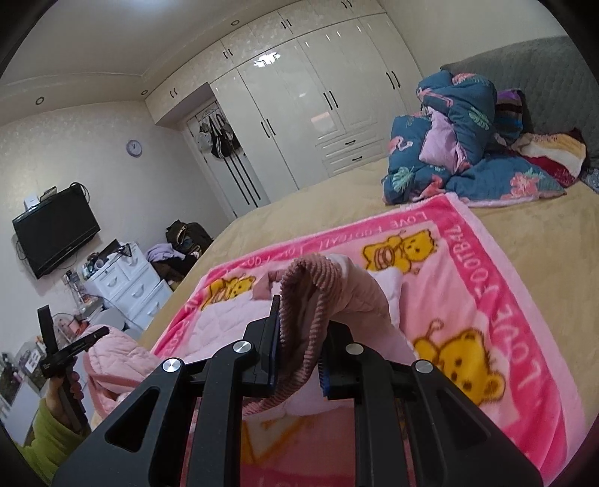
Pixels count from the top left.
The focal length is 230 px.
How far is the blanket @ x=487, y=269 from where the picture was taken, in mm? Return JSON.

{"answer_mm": 358}

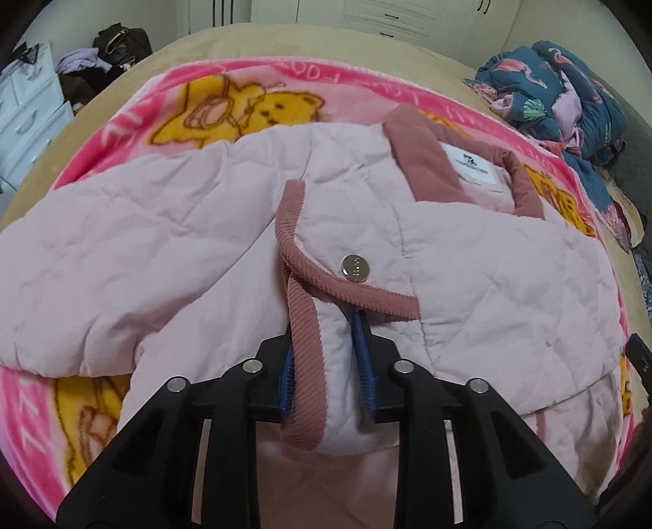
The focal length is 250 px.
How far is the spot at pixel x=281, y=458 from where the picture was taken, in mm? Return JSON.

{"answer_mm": 95}

